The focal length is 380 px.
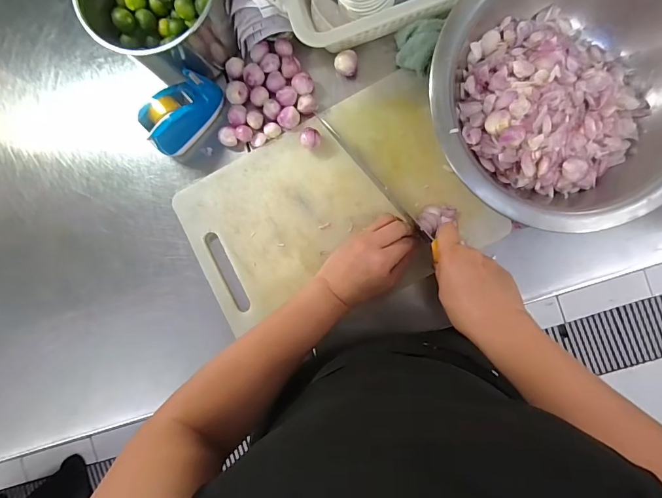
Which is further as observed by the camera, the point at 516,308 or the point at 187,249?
the point at 187,249

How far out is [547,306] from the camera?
1.332 meters

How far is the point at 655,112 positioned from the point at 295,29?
1.430 feet

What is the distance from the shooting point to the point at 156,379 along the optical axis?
0.556 m

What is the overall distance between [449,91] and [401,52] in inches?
4.49

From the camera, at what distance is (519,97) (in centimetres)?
42.0

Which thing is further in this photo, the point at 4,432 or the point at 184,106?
the point at 4,432

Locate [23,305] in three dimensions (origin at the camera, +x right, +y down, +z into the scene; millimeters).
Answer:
(-444, 82, 547)

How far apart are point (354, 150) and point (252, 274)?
0.216m

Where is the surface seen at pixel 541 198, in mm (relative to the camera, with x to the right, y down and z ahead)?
(259, -62, 465)

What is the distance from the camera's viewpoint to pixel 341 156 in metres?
0.507

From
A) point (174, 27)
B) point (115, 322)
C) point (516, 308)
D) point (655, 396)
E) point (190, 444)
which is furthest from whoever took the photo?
point (655, 396)

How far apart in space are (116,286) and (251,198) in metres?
0.236

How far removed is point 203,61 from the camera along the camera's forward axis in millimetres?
508

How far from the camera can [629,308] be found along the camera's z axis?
132.9cm

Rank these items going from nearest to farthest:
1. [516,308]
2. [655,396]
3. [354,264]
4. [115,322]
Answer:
[516,308] < [354,264] < [115,322] < [655,396]

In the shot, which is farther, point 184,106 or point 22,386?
point 22,386

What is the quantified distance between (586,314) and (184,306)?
1336mm

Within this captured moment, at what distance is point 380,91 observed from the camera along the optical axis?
0.495 m

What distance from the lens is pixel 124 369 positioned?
55.9 centimetres

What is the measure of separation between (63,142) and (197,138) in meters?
0.203

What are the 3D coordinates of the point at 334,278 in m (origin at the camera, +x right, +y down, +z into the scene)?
(0.004, 0.035, 0.454)

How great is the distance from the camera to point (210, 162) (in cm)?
54.0
